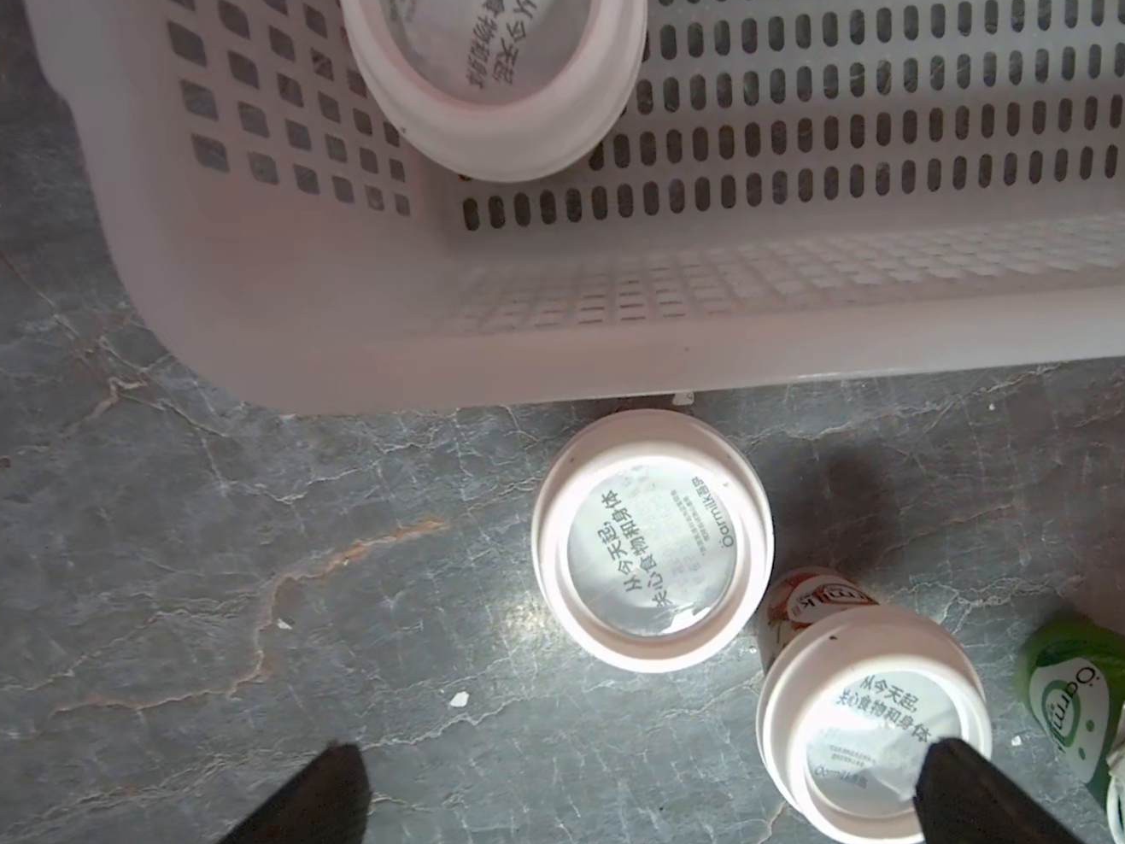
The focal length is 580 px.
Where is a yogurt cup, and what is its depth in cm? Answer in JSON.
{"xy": [874, 685], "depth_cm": 18.3}
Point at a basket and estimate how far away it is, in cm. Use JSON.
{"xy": [982, 151], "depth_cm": 21.2}
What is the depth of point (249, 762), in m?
0.257
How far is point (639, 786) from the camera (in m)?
0.265
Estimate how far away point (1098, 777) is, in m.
0.202
